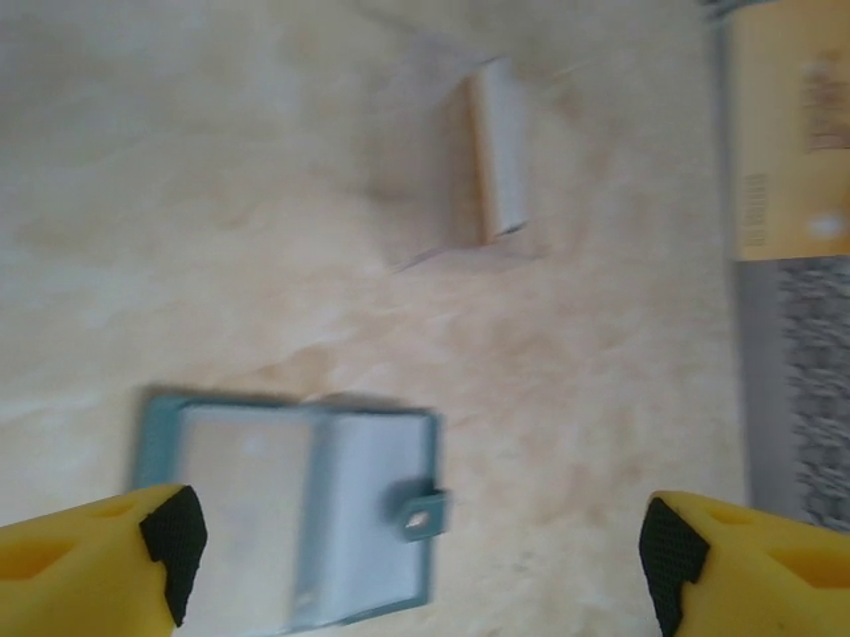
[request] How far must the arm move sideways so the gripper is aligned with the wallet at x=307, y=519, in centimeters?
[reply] 5.2 cm to the left
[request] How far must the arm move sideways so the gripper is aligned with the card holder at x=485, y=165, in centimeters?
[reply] 3.1 cm to the right
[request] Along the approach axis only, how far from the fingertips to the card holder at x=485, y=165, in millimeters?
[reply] approx. 192 mm
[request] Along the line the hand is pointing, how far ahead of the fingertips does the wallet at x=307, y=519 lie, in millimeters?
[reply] approx. 106 mm
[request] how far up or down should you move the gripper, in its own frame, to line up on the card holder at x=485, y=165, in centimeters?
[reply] 3.0 cm up
